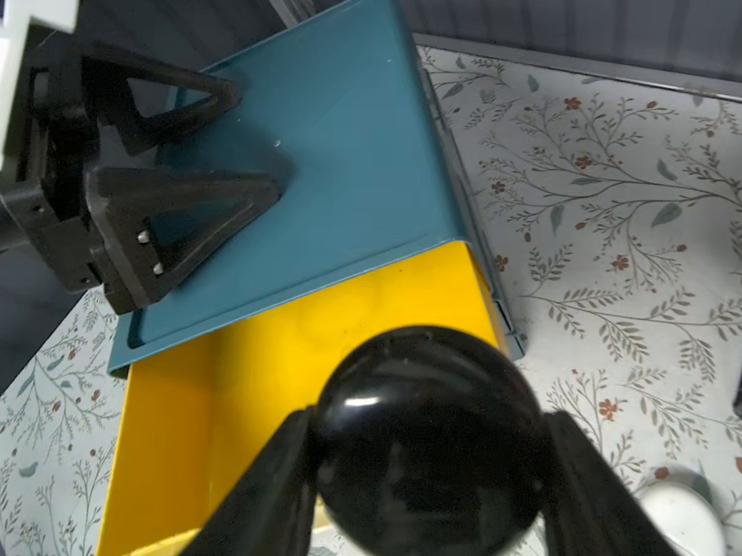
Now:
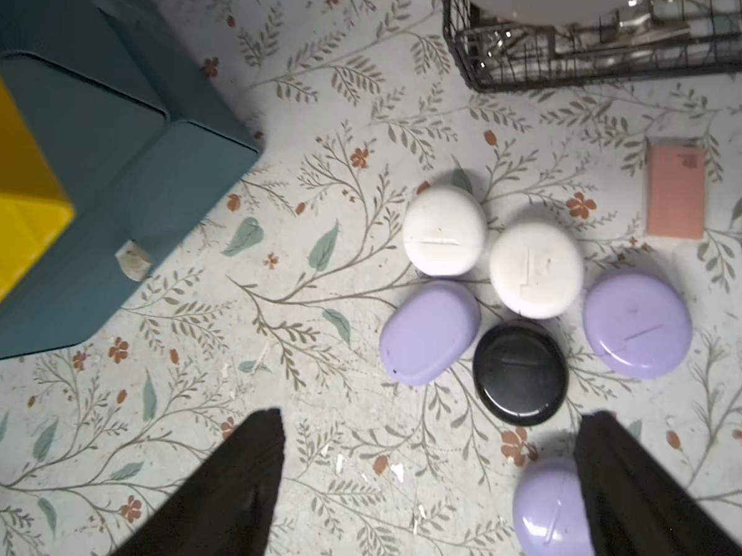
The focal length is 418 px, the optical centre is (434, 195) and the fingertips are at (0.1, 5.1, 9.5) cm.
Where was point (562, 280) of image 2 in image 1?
out of view
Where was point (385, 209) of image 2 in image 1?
[620, 469]
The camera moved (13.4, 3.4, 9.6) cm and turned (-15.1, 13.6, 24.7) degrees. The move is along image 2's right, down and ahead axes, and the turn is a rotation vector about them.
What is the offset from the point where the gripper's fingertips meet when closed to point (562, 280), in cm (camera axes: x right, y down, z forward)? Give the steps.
Match in image 1: out of view, so can't triangulate
Estimated depth ≈ 21.3 cm
Right of the camera ≈ 6.5 cm
Down from the camera ≈ 4.1 cm
From the fingertips = (right, down, depth) - fingertips = (6.5, 4.1, 21.3) - (0.1, 5.1, 9.5) = (6.4, -1.0, 11.8) cm
Is that point where the fingertips would close? no
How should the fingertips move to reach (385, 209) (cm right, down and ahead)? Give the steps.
Match in image 1: (620, 469)
Lens distortion: small
With the camera's turn undone = (620, 469) rotated by (15.1, -13.6, -24.7) degrees = (558, 257)
Shift in x = 558 - 385 = 173 px
Pixels from centre = 558 - 434 = 124 px
Depth = (focal length × move right - pixels from centre × move ahead) / shift = (418 × 13.4 - 124 × 9.6) / 173 = (5601.2 - 1190.4) / 173 = 4410.8 / 173 = 25.5 cm
Right of the camera = (x - centre x) × depth / focal length = (385 - 434) × 25.5 / 418 = -3.0 cm
Down from the camera = (y - centre y) × depth / focal length = (209 - 195) × 25.5 / 418 = 0.9 cm
From the fingertips = (right, down, depth) - fingertips = (-3.0, 0.9, 25.5) - (0.1, 5.1, 9.5) = (-3.1, -4.2, 16.0) cm
Is that point where the fingertips would close? no
